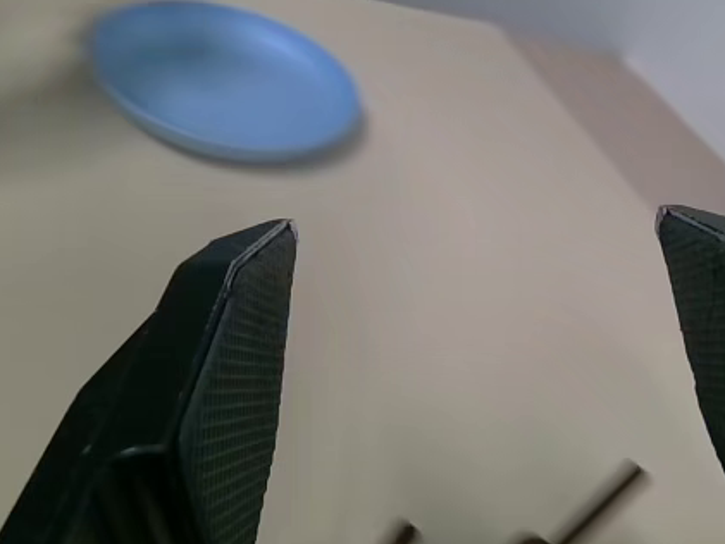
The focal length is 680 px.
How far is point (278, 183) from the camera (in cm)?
44.0
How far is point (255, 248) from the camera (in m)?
0.083
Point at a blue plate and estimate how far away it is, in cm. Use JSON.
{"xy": [241, 93], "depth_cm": 49.6}
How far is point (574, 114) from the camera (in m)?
0.716
